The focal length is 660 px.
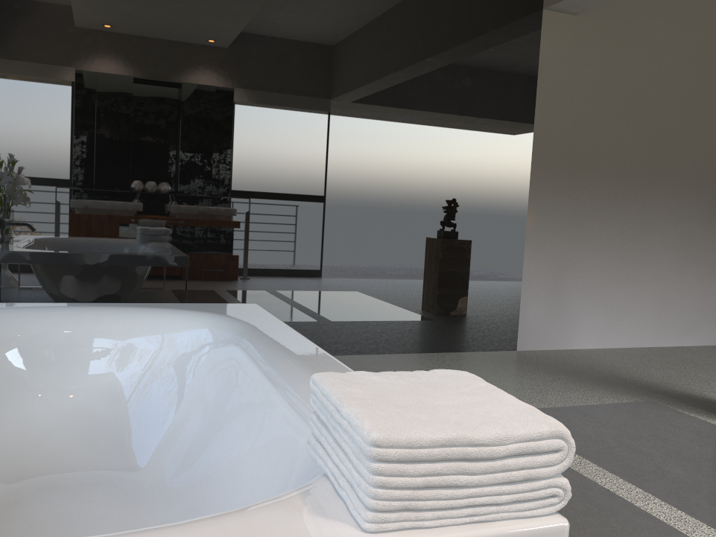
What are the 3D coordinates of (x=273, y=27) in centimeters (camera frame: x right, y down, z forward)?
(-49, -138, 377)

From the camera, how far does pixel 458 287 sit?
4.38m

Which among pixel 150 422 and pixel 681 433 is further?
pixel 681 433

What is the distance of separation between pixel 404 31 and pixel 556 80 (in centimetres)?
116

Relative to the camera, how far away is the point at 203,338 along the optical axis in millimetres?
2296

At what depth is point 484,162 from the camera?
4.35 metres

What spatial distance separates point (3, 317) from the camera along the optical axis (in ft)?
7.26

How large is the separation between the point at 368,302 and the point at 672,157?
2.62 meters

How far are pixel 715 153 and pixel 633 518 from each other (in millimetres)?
3925

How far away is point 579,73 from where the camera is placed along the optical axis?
455cm

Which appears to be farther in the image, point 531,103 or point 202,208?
point 531,103

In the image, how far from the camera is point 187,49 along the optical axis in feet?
11.9

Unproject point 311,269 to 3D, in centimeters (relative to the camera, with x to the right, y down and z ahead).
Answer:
(-28, 0, 400)

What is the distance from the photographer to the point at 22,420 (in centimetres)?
214

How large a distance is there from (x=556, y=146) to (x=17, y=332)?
3586 mm

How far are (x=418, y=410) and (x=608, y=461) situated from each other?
192 cm

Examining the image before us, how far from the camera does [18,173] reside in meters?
3.39

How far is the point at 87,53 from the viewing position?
3444 millimetres

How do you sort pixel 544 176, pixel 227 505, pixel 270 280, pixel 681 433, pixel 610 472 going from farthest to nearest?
pixel 544 176 → pixel 270 280 → pixel 681 433 → pixel 610 472 → pixel 227 505

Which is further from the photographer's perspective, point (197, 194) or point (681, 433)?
point (197, 194)

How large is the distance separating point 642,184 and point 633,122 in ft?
1.49

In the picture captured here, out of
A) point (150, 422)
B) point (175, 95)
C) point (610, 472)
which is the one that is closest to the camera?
point (150, 422)

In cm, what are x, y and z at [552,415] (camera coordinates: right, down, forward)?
(91, 69, 310)
